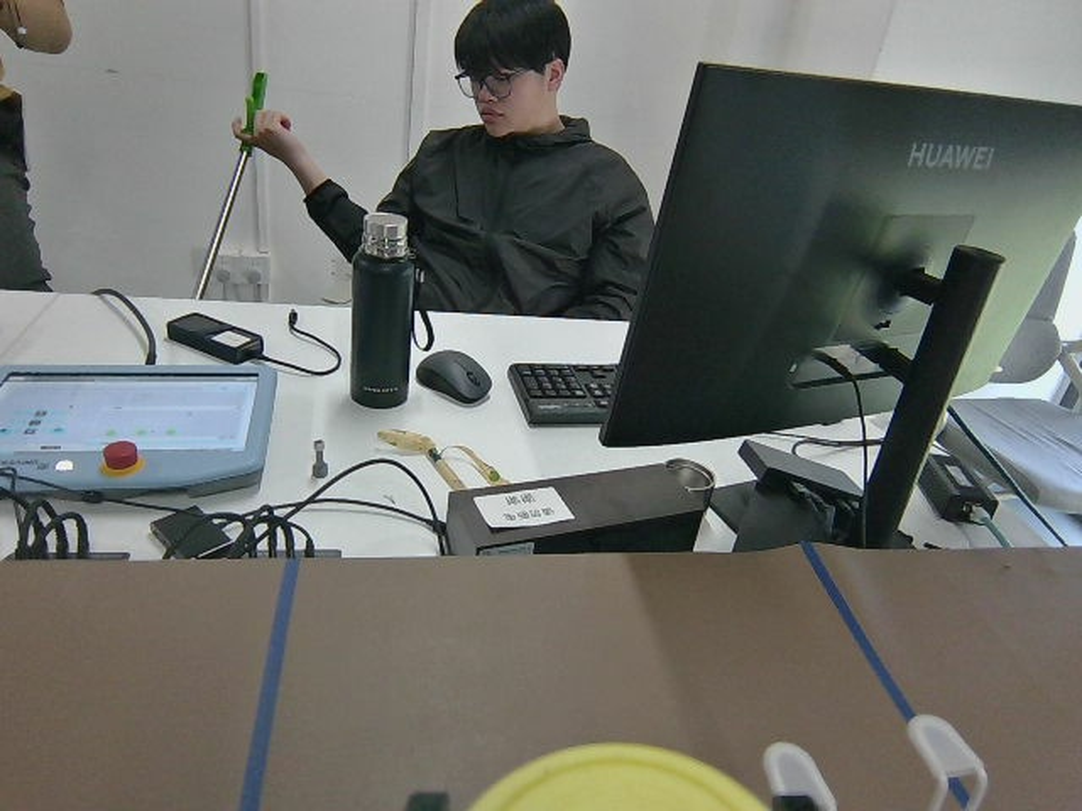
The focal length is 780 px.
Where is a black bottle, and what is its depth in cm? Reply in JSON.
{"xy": [384, 271], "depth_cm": 86.4}
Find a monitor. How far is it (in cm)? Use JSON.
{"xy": [824, 195], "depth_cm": 60.8}
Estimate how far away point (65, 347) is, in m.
0.971
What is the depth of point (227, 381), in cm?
89.6
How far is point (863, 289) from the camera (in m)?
0.685
